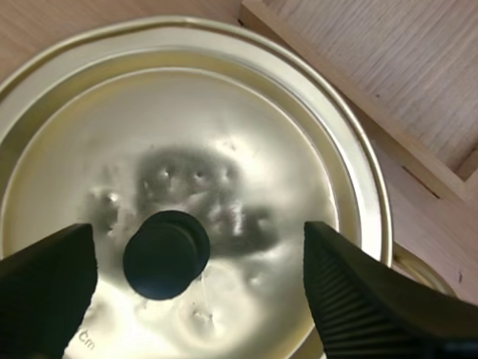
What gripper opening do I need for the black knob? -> 3.2 centimetres
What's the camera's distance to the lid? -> 14.3 centimetres
